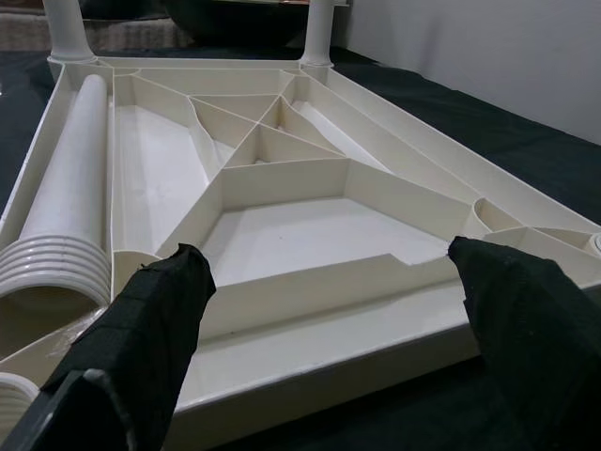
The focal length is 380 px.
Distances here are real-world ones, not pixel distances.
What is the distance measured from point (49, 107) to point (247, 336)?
260mm

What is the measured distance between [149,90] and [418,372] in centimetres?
37.9

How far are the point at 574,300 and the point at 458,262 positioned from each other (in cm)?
3.2

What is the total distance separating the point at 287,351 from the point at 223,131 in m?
0.241

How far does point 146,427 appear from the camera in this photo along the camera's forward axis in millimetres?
66

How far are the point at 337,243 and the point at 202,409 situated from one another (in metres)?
0.155

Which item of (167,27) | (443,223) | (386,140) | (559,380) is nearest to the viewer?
(559,380)

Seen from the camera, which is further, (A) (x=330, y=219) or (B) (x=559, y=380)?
(A) (x=330, y=219)

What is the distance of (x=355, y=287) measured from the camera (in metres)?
0.199

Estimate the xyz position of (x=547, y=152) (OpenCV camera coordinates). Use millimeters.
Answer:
(293, -87, 460)

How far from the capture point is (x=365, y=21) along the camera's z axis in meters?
0.801

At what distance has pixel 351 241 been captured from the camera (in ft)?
0.865

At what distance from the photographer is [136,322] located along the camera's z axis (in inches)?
2.53

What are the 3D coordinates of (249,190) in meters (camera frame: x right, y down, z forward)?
(-0.039, -0.025, 0.279)

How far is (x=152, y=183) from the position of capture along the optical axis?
11.24 inches

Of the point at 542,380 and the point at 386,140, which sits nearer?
the point at 542,380

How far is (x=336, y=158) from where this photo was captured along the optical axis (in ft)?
0.973

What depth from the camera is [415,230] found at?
0.924ft

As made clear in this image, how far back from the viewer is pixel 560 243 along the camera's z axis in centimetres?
23.2

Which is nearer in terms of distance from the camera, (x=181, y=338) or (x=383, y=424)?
(x=181, y=338)

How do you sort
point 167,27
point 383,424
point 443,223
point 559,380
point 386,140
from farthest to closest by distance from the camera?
1. point 167,27
2. point 386,140
3. point 443,223
4. point 383,424
5. point 559,380

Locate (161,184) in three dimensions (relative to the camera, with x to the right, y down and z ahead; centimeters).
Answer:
(-10.5, -3.0, 28.6)

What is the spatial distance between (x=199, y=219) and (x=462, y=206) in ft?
0.568
